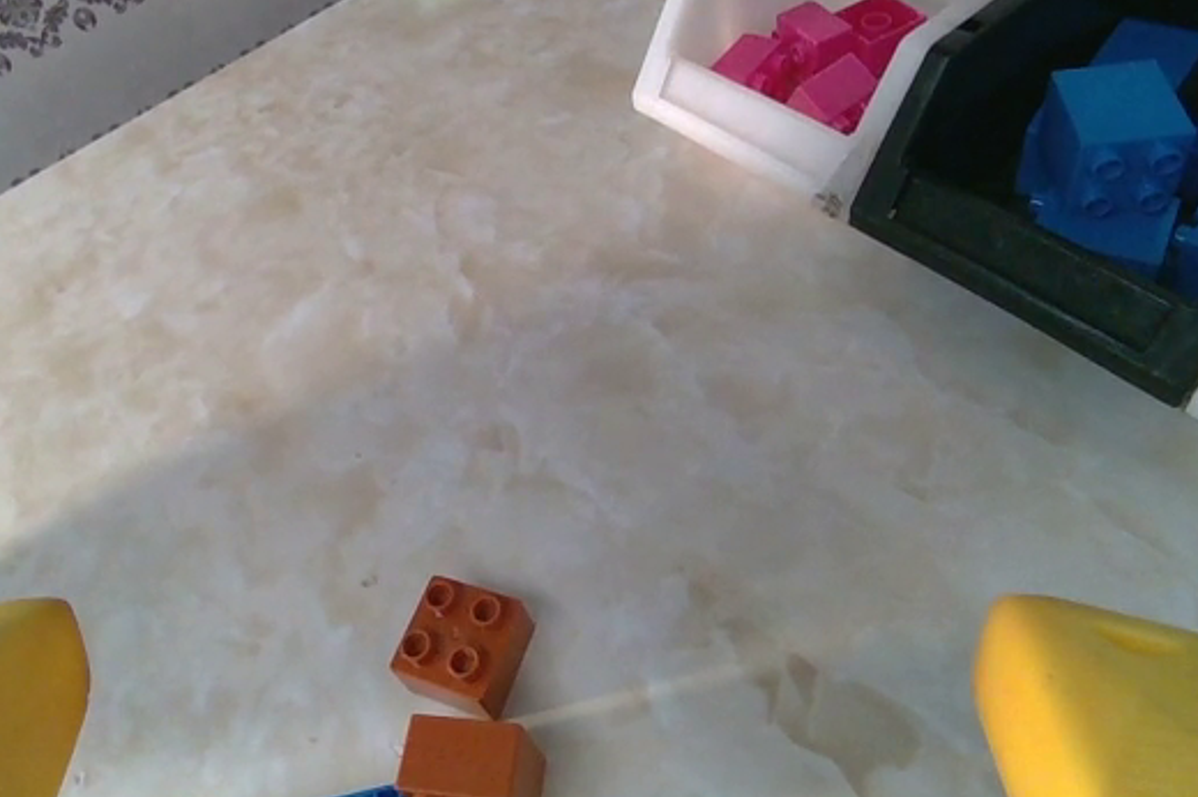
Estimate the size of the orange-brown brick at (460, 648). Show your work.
True size ≈ 3.3 cm
Edge pixels: (441, 700), (484, 590)
Apparent size = √((484 - 441)² + (700 - 590)²) = 118 px
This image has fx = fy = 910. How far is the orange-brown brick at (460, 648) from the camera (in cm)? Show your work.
Depth = focal length × true size / apparent size = 910 × 3.3 / 118 = 25.4 cm
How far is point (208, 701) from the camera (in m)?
0.294
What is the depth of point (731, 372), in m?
0.334
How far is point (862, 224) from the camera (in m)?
0.326
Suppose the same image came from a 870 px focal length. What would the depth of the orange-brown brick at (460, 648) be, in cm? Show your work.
Depth = focal length × true size / apparent size = 870 × 3.3 / 118 = 24.3 cm
